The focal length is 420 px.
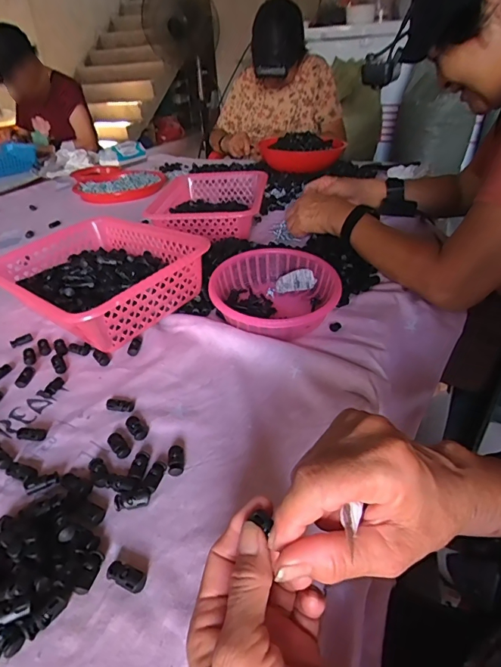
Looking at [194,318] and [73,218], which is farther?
[73,218]

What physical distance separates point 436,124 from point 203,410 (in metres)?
1.80

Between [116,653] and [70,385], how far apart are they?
28.8 cm

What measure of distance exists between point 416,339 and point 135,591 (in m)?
0.46

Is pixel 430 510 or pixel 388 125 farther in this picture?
pixel 388 125

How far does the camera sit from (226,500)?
351 millimetres

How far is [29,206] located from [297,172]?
66.9cm

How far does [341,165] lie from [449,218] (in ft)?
1.00

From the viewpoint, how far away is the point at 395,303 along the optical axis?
580 millimetres

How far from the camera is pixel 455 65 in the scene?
0.56 metres

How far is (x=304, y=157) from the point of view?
1023 millimetres

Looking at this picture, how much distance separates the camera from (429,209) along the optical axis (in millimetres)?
843

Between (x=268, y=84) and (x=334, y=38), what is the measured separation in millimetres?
898

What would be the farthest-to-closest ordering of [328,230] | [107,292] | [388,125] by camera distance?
[388,125] → [328,230] → [107,292]

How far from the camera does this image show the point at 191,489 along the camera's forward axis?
14.26 inches

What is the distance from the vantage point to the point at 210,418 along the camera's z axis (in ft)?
1.41

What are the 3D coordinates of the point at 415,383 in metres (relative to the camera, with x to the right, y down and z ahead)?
(0.219, 0.067, 0.562)

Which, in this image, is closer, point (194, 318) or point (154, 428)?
point (154, 428)

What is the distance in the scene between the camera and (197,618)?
227mm

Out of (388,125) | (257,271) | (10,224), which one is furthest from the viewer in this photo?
(388,125)

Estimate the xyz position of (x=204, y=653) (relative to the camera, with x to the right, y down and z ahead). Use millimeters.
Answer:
(-23, 159, 211)

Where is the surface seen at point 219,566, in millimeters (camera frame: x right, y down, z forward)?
(-18, 134, 244)

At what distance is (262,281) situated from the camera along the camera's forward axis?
624 millimetres
